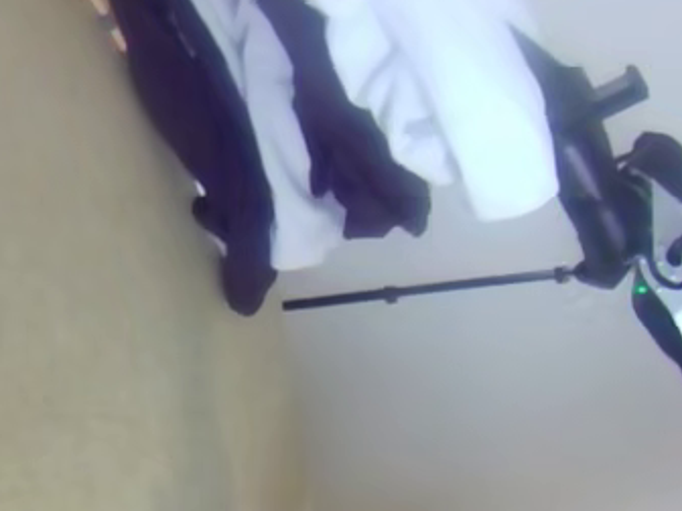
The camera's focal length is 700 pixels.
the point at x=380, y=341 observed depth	126.5 cm
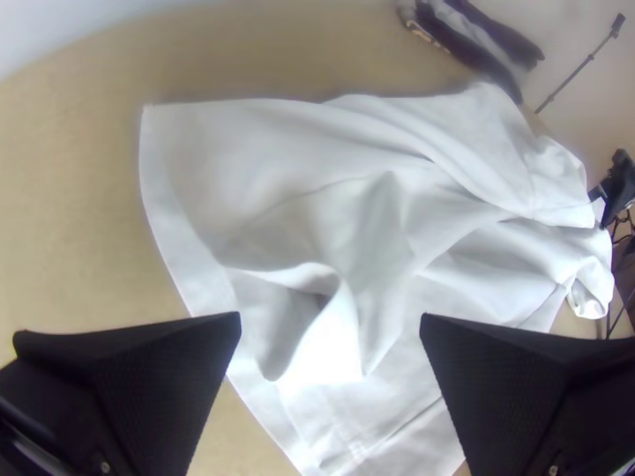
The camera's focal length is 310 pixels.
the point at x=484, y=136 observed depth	31.2 cm
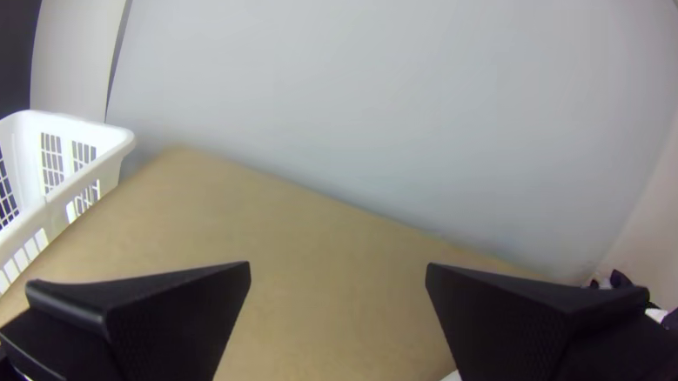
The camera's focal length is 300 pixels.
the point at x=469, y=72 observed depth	60.3 cm
